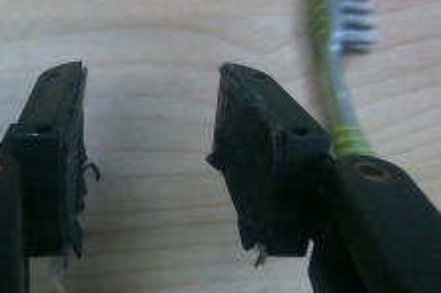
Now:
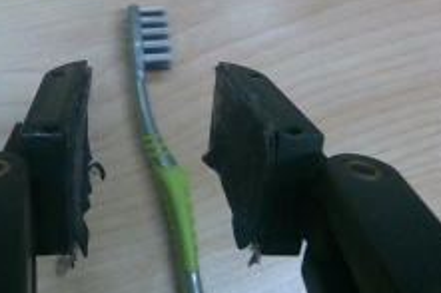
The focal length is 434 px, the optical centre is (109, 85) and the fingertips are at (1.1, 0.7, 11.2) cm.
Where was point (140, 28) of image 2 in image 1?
[337, 1]
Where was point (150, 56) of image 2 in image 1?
[348, 34]
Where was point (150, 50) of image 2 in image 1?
[350, 27]
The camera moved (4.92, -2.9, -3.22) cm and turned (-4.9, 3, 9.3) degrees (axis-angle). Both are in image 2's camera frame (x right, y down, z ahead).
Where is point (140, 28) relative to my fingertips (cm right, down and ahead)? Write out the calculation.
In image 1: (337, 1)
Lens distortion: small
Without the rotation = (337, 1) rotated by (4.9, -3, -9.3) degrees = (294, -70)
Parallax in x = 294 − 140 = 154 px
Pixels from centre = 294 − 109 = 185 px
Depth = (focal length × move right − pixels from centre × move ahead) ÷ parallax = (434 × 4.92 − 185 × (-3.22)) ÷ 154 = (2135.28 − (-595.7)) ÷ 154 = 2730.98 ÷ 154 = 17.7 cm
Right of the camera = (x − centre x) × depth ÷ focal length = (140 − 109) × 17.7 ÷ 434 = 1.3 cm
Down from the camera = (y − centre y) × depth ÷ focal length = (28 − 85) × 17.7 ÷ 434 = -2.3 cm
Offset = (right, down, depth) − fingertips = (1.3, -2.3, 17.7) − (1.1, 0.7, 11.2) = (0.2, -3.0, 6.5) cm
If I closed now, would that point be between the fingertips? no
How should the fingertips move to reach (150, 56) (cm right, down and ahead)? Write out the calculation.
In image 1: (348, 34)
Lens distortion: small
Without the rotation = (348, 34) rotated by (4.9, -3, -9.3) degrees = (309, -38)
Parallax in x = 309 − 150 = 159 px
Pixels from centre = 309 − 109 = 200 px
Depth = (focal length × move right − pixels from centre × move ahead) ÷ parallax = (434 × 4.92 − 200 × (-3.22)) ÷ 159 = (2135.28 − (-644)) ÷ 159 = 2779.28 ÷ 159 = 17.5 cm
Right of the camera = (x − centre x) × depth ÷ focal length = (150 − 109) × 17.5 ÷ 434 = 1.7 cm
Down from the camera = (y − centre y) × depth ÷ focal length = (56 − 85) × 17.5 ÷ 434 = -1.2 cm
Offset = (right, down, depth) − fingertips = (1.7, -1.2, 17.5) − (1.1, 0.7, 11.2) = (0.6, -1.9, 6.3) cm
If I closed now, would that point be between the fingertips? no
